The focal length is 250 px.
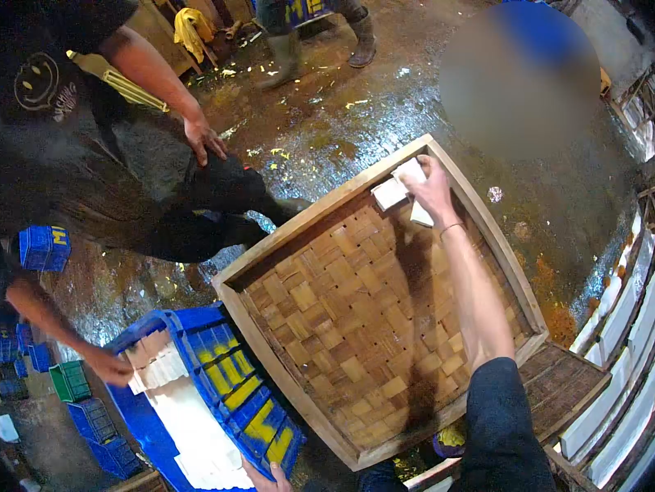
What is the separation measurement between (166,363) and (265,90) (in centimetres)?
142.7

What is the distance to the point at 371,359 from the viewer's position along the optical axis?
20.05 inches

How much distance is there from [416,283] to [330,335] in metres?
0.22

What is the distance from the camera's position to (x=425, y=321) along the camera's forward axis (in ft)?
1.66

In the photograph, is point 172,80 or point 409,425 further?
point 409,425

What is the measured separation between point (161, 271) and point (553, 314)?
7.239 ft

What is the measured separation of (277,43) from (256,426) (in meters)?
1.92

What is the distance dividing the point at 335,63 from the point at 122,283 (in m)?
1.89

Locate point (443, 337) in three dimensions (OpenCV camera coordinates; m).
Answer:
(0.262, 0.205, 0.499)

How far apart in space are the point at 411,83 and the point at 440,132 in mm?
378

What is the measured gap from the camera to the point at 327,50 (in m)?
1.23

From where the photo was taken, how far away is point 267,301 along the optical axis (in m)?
0.55

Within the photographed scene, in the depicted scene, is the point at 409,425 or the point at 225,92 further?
the point at 225,92

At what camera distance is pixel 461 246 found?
355 millimetres

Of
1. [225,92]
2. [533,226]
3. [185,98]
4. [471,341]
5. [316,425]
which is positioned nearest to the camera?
[471,341]

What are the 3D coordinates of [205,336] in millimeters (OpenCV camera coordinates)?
(-253, 187, 457)

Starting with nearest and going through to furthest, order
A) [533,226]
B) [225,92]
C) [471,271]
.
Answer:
[471,271] → [533,226] → [225,92]

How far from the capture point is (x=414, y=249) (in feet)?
1.74

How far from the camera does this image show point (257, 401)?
483 millimetres

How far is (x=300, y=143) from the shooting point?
119.0cm

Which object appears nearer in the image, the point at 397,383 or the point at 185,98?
the point at 185,98

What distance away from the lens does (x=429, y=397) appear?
482 mm

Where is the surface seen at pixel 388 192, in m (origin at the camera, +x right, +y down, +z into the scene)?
(0.131, -0.116, 0.527)
